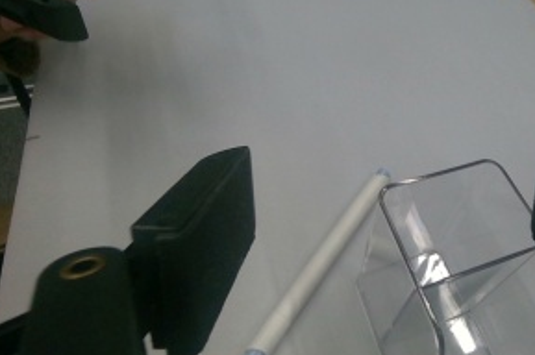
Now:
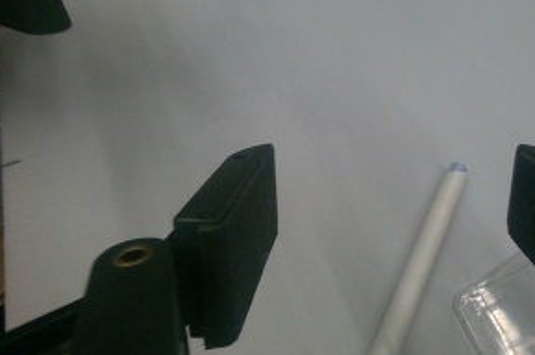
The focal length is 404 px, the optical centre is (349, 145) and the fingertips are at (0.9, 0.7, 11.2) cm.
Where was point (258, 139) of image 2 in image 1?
[230, 141]
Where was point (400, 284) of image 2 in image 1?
[313, 257]
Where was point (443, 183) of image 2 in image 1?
[367, 184]
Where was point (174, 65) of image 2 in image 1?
[175, 80]
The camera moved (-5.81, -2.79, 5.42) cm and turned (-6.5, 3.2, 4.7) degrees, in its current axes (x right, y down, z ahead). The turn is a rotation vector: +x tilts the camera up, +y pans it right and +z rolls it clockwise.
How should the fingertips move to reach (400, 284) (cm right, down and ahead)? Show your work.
Same point in image 1: (313, 257)
Lens distortion: small
Corrected for the turn = (313, 257) rotated by (6.5, -3.2, -4.7) degrees = (299, 213)
Disparity in x = 299 - 400 = -101 px
Pixels from centre = 299 - 349 = -50 px
Depth = (focal length * move right - pixels from centre * move ahead) / disparity = (404 * (-5.81) - (-50) * 5.42) / (-101) = (-2347.24 - (-271)) / (-101) = -2076.24 / (-101) = 20.6 cm
Right of the camera = (x - centre x) * depth / focal length = (400 - 349) * 20.6 / 404 = 2.6 cm
Down from the camera = (y - centre y) * depth / focal length = (284 - 145) * 20.6 / 404 = 7.1 cm
Offset = (right, down, depth) - fingertips = (2.6, 7.1, 20.6) - (0.9, 0.7, 11.2) = (1.7, 6.4, 9.4) cm
Would the fingertips close on that exact spot? no
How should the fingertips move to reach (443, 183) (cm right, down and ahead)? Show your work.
Same point in image 1: (367, 184)
Lens distortion: small
Corrected for the turn = (367, 184) rotated by (6.5, -3.2, -4.7) degrees = (346, 137)
Disparity in x = 346 - 443 = -97 px
Pixels from centre = 346 - 349 = -3 px
Depth = (focal length * move right - pixels from centre * move ahead) / disparity = (404 * (-5.81) - (-3) * 5.42) / (-97) = (-2347.24 - (-16.26)) / (-97) = -2330.98 / (-97) = 24.0 cm
Right of the camera = (x - centre x) * depth / focal length = (443 - 349) * 24.0 / 404 = 5.6 cm
Down from the camera = (y - centre y) * depth / focal length = (183 - 145) * 24.0 / 404 = 2.3 cm
Offset = (right, down, depth) - fingertips = (5.6, 2.3, 24.0) - (0.9, 0.7, 11.2) = (4.7, 1.6, 12.8) cm
Would the fingertips close on that exact spot? no
